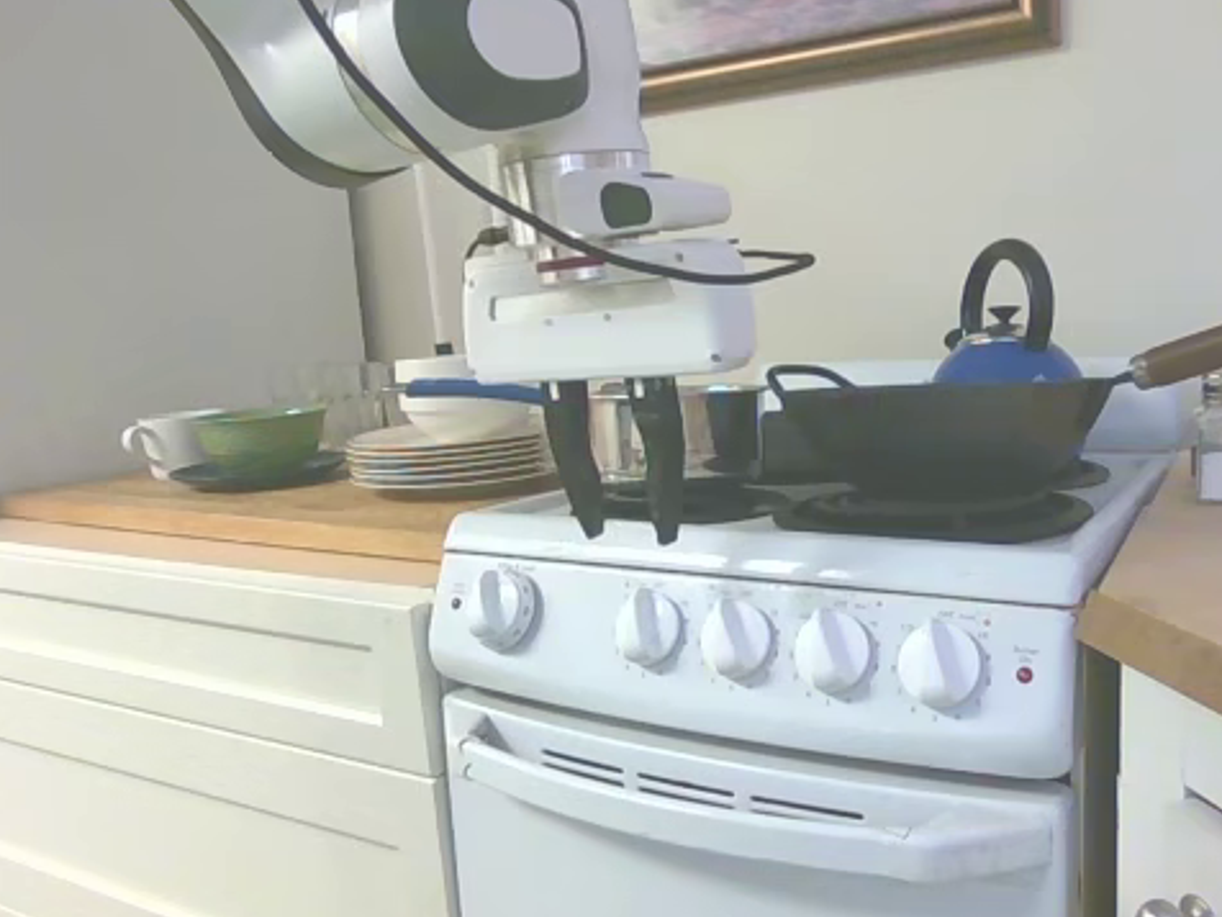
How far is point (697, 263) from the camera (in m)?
0.531
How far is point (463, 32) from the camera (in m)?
0.460
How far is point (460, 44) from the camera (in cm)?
46.1
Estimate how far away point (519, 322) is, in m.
0.614
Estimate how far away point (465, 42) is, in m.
0.461
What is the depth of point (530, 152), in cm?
55.2
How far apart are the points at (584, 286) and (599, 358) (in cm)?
4.2
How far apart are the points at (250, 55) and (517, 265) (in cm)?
17.1
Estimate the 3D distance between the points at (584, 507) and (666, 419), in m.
0.087
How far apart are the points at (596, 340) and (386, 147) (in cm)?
14.9
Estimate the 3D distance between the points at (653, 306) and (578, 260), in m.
0.060
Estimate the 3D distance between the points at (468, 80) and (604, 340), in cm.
16.3
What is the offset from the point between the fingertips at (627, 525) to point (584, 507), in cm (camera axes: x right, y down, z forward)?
-2.7, -1.1, 0.3
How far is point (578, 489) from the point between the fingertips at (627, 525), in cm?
3.7
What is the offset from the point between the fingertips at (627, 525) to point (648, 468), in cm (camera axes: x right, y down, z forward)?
1.6, -3.6, -3.2
